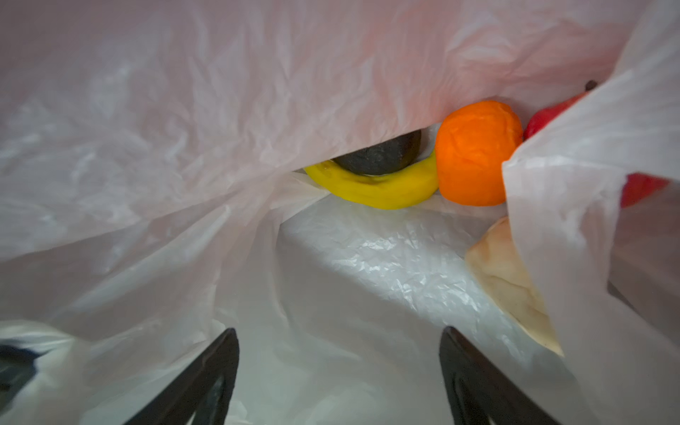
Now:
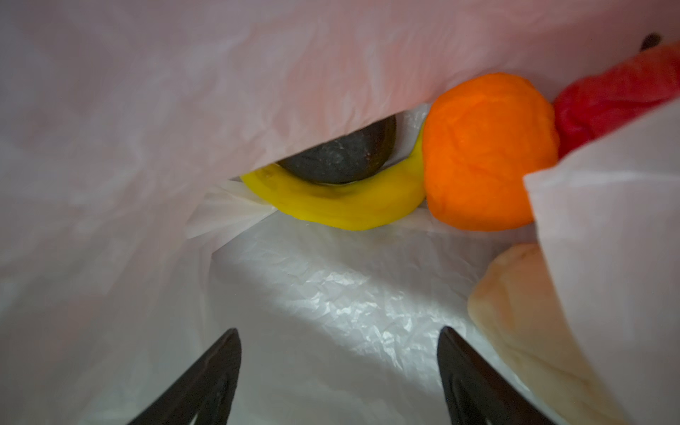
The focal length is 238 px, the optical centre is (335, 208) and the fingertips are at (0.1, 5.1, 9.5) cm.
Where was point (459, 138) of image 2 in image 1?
[457, 141]
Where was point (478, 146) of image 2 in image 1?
[468, 146]
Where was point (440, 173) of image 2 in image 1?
[444, 164]
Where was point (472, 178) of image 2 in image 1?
[465, 168]
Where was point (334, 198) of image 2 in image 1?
[373, 184]
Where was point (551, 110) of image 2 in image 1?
[518, 126]
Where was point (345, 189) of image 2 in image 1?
[381, 178]
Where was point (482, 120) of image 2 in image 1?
[472, 130]
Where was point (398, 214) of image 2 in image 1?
[419, 197]
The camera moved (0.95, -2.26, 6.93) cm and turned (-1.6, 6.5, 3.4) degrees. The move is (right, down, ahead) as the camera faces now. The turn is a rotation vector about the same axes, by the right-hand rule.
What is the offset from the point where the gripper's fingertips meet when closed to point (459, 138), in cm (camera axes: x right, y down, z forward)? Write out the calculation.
Match in image 1: (457, 141)
Lens distortion: small
Corrected for the turn = (457, 141) rotated by (1.6, -6.5, -3.4) degrees = (421, 131)
Parallax in x = 421 - 459 = -38 px
Pixels from centre = 421 - 335 = 86 px
Depth = (focal length × move right - pixels from centre × move ahead) / parallax = (238 × 0.95 - 86 × 6.93) / (-38) = (226.1 - 595.98) / (-38) = -369.88 / (-38) = 9.7 cm
Right of the camera ≈ 5.1 cm
Down from the camera ≈ -2.7 cm
Offset = (right, down, depth) - fingertips = (5.1, -2.7, 9.7) - (0.1, 5.1, 9.5) = (5.0, -7.8, 0.2) cm
Between the fingers? no
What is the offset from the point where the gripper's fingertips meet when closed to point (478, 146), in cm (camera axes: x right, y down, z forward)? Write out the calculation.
Match in image 1: (468, 146)
Lens distortion: small
Corrected for the turn = (468, 146) rotated by (1.6, -6.5, -3.4) degrees = (432, 136)
Parallax in x = 432 - 478 = -46 px
Pixels from centre = 432 - 335 = 97 px
Depth = (focal length × move right - pixels from centre × move ahead) / parallax = (238 × 0.95 - 97 × 6.93) / (-46) = (226.1 - 672.21) / (-46) = -446.11 / (-46) = 9.7 cm
Right of the camera = (x - centre x) × depth / focal length = (478 - 335) × 9.7 / 238 = 5.8 cm
Down from the camera = (y - centre y) × depth / focal length = (146 - 208) × 9.7 / 238 = -2.5 cm
Offset = (right, down, depth) - fingertips = (5.8, -2.5, 9.7) - (0.1, 5.1, 9.5) = (5.7, -7.6, 0.2) cm
Between the fingers? no
